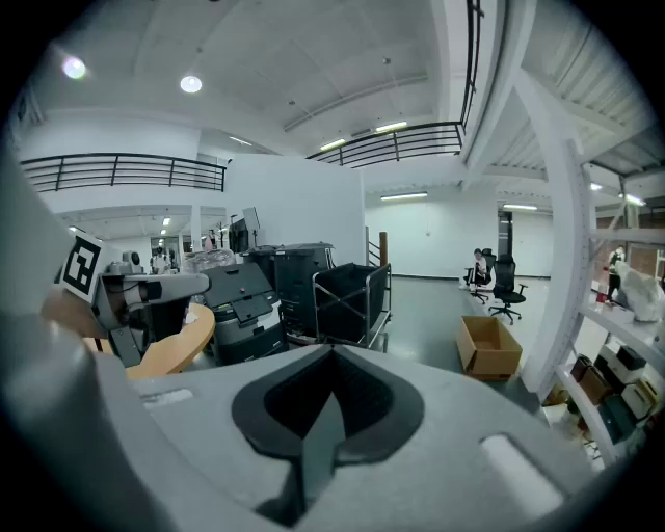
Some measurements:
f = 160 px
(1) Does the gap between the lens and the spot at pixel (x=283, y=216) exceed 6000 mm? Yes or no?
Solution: No
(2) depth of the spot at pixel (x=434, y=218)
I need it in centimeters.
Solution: 362.6 cm
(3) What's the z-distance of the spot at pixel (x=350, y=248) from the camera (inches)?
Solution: 80.3 in
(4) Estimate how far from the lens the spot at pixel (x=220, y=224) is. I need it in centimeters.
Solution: 313.5 cm
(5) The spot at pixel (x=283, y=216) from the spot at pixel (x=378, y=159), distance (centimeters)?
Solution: 264.7 cm
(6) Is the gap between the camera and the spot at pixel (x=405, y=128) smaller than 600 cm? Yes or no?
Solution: Yes
